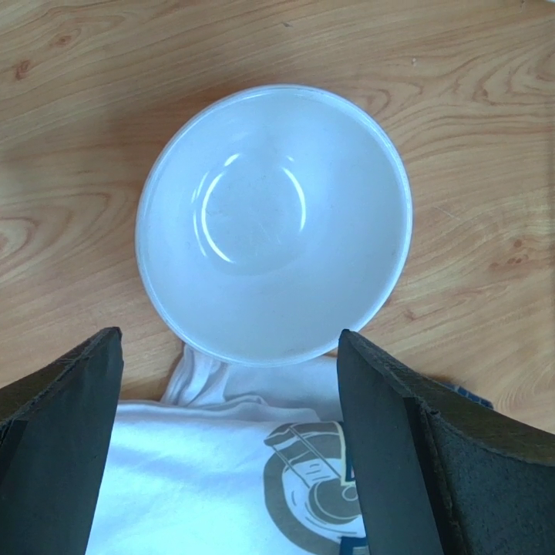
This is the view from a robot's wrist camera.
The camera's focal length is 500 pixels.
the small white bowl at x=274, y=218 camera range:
24.4 centimeters.
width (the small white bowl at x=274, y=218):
11.6 centimeters.
